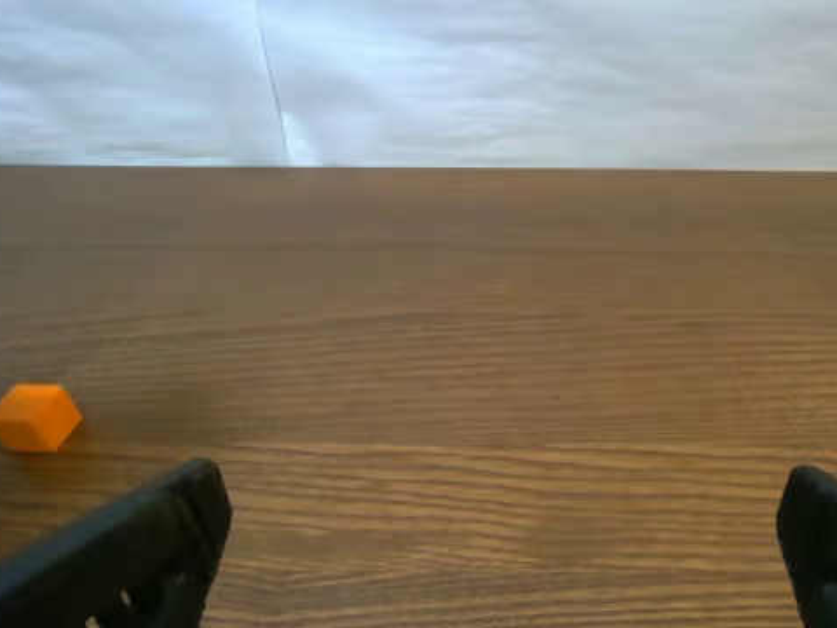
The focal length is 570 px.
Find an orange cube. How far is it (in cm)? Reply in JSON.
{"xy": [32, 417], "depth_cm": 29.6}
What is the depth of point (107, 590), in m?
0.07
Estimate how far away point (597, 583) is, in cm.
25.3
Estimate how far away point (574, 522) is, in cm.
27.7
